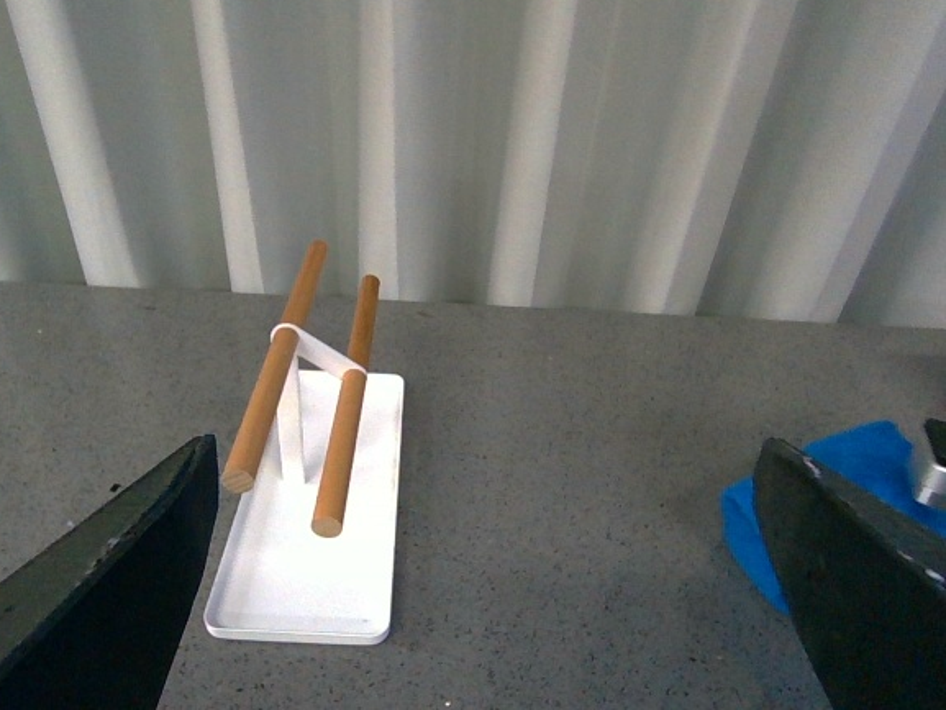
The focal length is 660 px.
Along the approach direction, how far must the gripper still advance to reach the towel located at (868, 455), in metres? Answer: roughly 0.211 metres
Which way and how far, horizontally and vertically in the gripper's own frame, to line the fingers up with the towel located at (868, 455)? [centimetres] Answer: right: 25.1 centimetres / down: 18.4 centimetres
